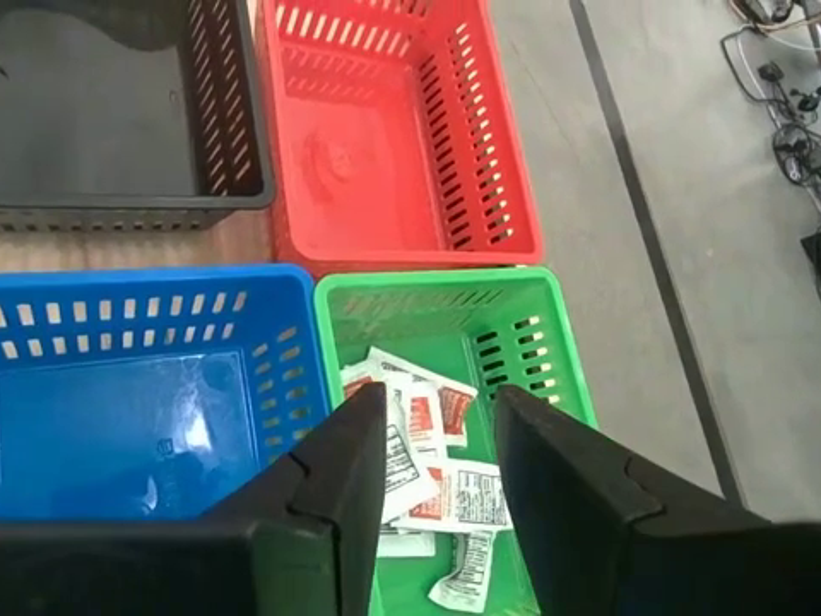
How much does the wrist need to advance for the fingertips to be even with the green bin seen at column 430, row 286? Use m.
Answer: 0.107 m
